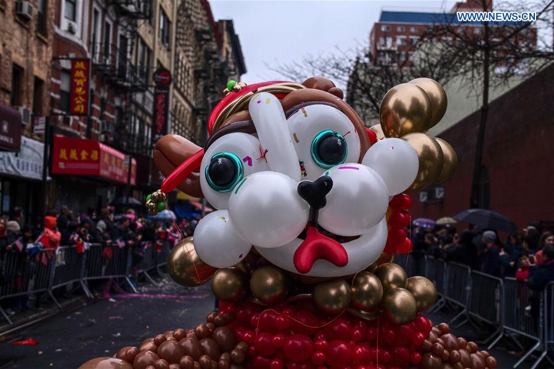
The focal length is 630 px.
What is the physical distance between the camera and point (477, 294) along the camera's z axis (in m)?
9.96

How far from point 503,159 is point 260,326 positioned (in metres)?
18.3

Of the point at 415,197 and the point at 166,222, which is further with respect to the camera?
the point at 415,197

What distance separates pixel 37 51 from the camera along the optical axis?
741 inches

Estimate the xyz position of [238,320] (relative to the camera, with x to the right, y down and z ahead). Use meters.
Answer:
(-0.18, 0.63, 2.97)

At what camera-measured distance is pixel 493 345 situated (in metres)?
8.72

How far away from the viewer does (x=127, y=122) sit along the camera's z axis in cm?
2822

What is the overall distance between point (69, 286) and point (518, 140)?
12.7 meters

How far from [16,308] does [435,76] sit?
1899 centimetres

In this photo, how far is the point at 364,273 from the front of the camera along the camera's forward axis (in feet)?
9.52

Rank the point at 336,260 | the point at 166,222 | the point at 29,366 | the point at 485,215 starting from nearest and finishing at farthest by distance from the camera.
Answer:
1. the point at 336,260
2. the point at 29,366
3. the point at 485,215
4. the point at 166,222

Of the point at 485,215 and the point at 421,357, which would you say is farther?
the point at 485,215

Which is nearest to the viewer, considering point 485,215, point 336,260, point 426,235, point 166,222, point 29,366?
point 336,260

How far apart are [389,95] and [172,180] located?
1132 millimetres

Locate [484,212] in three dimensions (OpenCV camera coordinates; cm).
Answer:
(436, 58, 1333)

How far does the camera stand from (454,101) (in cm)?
3759

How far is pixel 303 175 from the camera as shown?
282 cm

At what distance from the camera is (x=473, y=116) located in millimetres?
23672

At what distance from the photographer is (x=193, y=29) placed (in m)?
47.5

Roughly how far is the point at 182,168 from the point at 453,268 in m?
9.36

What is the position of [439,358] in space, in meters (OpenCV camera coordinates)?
(0.77, 0.83, 3.03)

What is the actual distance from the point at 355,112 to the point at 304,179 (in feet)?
1.53

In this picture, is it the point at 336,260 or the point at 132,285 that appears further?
the point at 132,285
